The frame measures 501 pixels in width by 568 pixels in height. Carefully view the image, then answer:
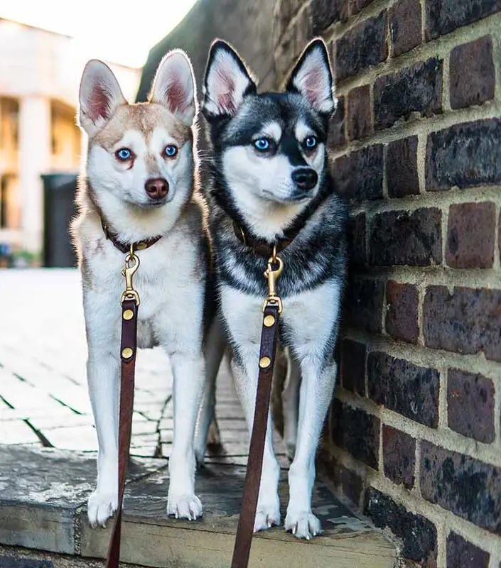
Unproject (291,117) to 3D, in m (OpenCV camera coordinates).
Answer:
(0.12, -0.50, 2.31)

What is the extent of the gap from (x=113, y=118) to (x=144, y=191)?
1.25ft

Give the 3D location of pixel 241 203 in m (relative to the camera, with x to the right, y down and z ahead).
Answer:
(-0.03, -0.24, 2.33)

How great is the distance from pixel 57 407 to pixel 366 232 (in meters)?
2.15

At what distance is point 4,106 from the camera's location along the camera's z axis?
3106 cm

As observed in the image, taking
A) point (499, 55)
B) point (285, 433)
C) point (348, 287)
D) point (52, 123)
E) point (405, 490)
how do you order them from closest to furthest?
point (499, 55) → point (405, 490) → point (348, 287) → point (285, 433) → point (52, 123)

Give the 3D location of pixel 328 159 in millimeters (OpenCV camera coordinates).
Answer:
(247, -394, 2445)

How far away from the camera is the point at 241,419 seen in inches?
148

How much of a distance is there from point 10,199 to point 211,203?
2977 centimetres

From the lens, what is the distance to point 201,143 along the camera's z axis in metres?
4.56

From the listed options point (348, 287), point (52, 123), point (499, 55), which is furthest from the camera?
point (52, 123)

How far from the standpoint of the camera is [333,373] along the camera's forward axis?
7.66ft

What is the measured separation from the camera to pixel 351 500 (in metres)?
2.49

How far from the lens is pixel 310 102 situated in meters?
2.43

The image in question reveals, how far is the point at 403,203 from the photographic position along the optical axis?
6.93 feet

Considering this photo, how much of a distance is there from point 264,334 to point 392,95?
752 millimetres

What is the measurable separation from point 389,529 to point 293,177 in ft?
3.39

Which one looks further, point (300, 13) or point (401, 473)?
point (300, 13)

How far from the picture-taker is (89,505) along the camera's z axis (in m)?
2.29

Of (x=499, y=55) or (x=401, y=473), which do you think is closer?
(x=499, y=55)

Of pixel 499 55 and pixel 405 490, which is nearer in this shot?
pixel 499 55

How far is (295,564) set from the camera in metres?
2.15

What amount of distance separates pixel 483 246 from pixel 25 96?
30890 mm
